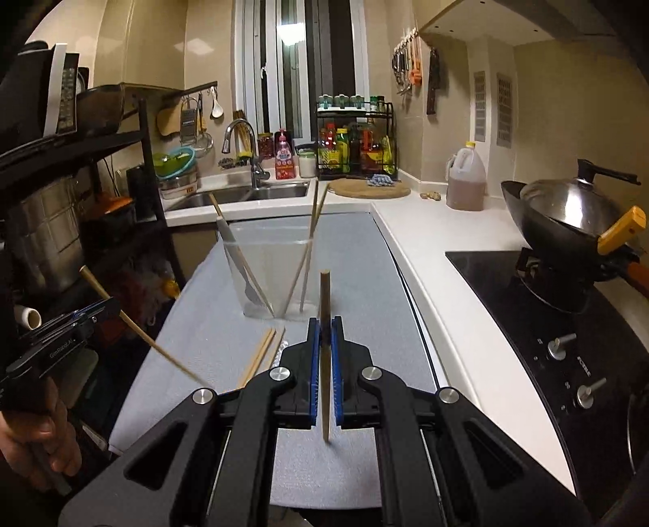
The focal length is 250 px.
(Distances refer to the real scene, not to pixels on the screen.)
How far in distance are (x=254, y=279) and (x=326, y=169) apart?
936 mm

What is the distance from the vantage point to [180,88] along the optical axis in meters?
0.999

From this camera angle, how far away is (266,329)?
0.412m

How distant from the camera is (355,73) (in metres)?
1.118

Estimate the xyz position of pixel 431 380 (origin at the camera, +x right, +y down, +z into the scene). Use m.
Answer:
(0.151, 0.162, 0.299)

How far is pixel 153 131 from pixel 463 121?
166.1 centimetres

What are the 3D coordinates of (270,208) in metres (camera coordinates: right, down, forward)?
(-0.189, -0.203, 0.855)

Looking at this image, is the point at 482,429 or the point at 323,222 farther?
the point at 323,222

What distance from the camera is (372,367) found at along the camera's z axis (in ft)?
0.267

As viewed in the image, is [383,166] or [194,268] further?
[383,166]

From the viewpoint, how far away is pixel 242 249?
1.216ft

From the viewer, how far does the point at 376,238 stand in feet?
2.249

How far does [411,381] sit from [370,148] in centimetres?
112.0

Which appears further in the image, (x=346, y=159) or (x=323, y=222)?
(x=346, y=159)

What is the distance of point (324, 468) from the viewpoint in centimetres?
20.9

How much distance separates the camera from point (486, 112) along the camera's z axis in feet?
2.109

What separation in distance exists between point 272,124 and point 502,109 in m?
1.220

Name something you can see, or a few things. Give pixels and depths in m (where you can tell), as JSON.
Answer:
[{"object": "round wooden board", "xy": [368, 188], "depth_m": 0.955}, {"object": "oil jug", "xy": [466, 184], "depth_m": 0.727}, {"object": "table knife", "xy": [237, 264], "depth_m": 0.393}, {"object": "black stove", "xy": [548, 303]}, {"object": "clear plastic holder", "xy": [270, 276]}, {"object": "wok", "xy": [546, 233]}]
